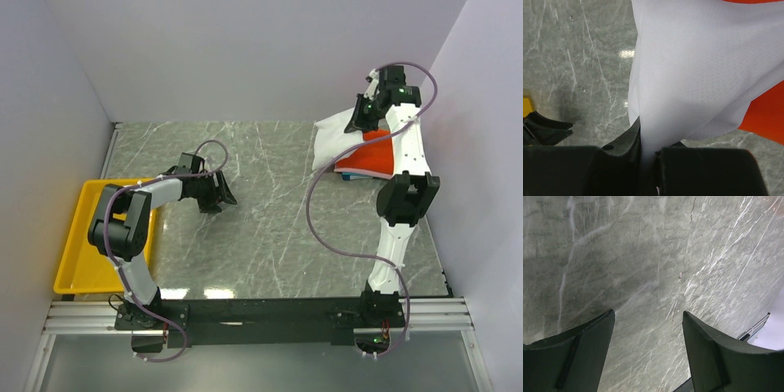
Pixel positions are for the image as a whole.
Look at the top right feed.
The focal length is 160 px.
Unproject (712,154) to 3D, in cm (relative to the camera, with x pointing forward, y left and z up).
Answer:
(3.3, -1.1, -1.2)

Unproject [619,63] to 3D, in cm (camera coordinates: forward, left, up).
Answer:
(39.8, 9.2, 8.5)

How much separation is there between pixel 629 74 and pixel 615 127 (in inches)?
6.66

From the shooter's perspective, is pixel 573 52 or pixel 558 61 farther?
pixel 558 61

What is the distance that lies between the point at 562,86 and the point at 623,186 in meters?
0.546

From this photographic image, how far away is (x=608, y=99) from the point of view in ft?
1.461

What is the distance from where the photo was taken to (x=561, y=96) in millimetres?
528

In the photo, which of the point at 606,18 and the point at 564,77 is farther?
the point at 564,77

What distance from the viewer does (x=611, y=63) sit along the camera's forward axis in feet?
1.342

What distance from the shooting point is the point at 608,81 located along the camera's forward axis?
0.428 metres

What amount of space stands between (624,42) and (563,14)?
0.681 ft

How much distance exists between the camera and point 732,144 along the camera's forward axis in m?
0.337

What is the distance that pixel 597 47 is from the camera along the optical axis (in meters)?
0.414

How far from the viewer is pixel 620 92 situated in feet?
1.385

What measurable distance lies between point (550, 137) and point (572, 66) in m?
0.213

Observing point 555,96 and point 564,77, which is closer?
point 564,77

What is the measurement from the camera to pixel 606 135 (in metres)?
0.488
